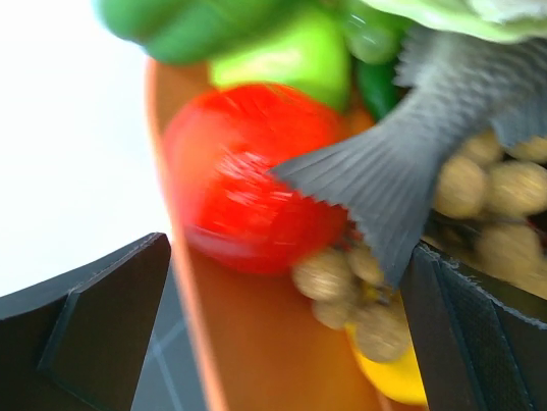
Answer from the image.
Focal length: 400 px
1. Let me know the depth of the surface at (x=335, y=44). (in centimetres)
17.3
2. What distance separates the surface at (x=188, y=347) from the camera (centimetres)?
40.5
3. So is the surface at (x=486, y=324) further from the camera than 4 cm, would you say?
Yes
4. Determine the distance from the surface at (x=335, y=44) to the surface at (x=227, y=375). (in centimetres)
14.5
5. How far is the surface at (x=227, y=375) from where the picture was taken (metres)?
0.155
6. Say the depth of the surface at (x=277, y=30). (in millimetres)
167
